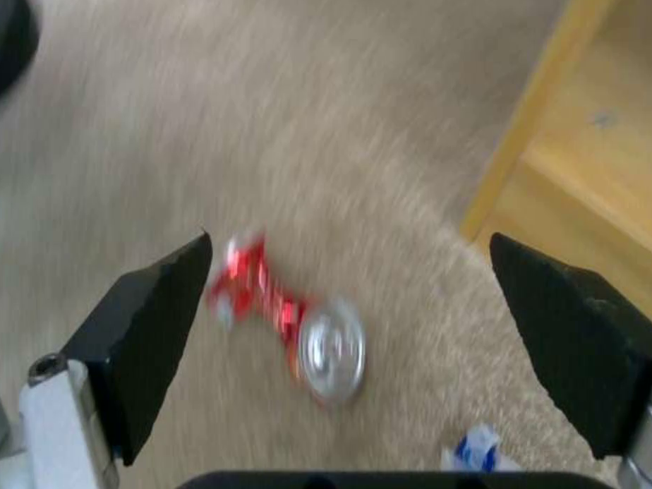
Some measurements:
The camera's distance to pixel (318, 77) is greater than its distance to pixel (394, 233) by 8.5 centimeters.
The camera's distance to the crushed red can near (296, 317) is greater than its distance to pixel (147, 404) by 19.9 centimeters.
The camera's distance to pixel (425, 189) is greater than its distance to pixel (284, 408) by 9.0 centimeters.
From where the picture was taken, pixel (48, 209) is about 31.6 centimeters away.
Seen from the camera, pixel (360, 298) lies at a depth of 29.6 centimeters.
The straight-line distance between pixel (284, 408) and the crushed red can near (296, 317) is 5.4 centimeters.
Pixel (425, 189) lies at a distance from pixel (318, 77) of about 16.5 centimeters.
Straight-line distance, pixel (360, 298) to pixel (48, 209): 29.5 centimeters.
